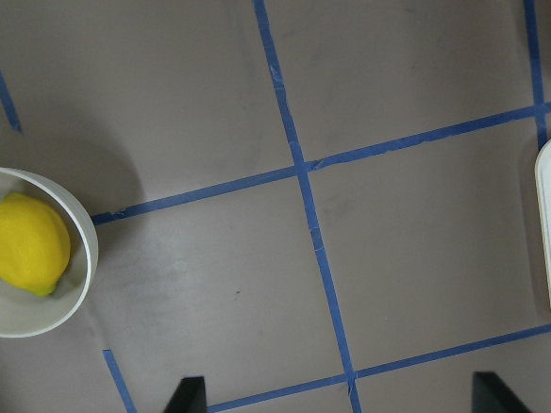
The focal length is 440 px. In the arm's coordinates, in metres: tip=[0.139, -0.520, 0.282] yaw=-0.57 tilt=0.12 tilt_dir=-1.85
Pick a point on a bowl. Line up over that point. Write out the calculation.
Bowl: pixel (28, 315)
Where the gripper would land: (306, 225)
Gap right in the image: about -0.260 m
Gap up in the image: about -0.069 m
Image right, in the arm's axes = (cos(yaw), sin(yaw)) = (cos(-0.57), sin(-0.57)) = (0.842, -0.540)
Image up, in the arm's axes = (-sin(yaw), cos(yaw)) = (0.540, 0.842)
Move = gap right * image right + gap up * image up = -0.260 * (0.842, -0.540) + (-0.069) * (0.540, 0.842) = (-0.256, 0.082) m
New position = tip + move = (0.139, -0.520) + (-0.256, 0.082) = (-0.117, -0.438) m
Length of the move = sqrt((-0.256)^2 + 0.082^2) = 0.269 m
Lined up before moving (within 0.02 m)? 0.269 >= 0.02, so no
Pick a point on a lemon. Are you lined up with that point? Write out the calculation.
Lemon: pixel (34, 236)
Where the gripper would land: (306, 225)
Gap right in the image: about -0.236 m
Gap up in the image: about 0.008 m, ignoring height (the point only appears below the landing spot because of the viewpoint)
Image right, in the arm's axes = (cos(yaw), sin(yaw)) = (cos(-0.57), sin(-0.57)) = (0.842, -0.540)
Image up, in the arm's axes = (-sin(yaw), cos(yaw)) = (0.540, 0.842)
Move = gap right * image right + gap up * image up = -0.236 * (0.842, -0.540) + 0.008 * (0.540, 0.842) = (-0.194, 0.134) m
New position = tip + move = (0.139, -0.520) + (-0.194, 0.134) = (-0.055, -0.386) m
Length of the move = sqrt((-0.194)^2 + 0.134^2) = 0.236 m
Lined up (within 0.02 m)? 0.236 >= 0.02, so no
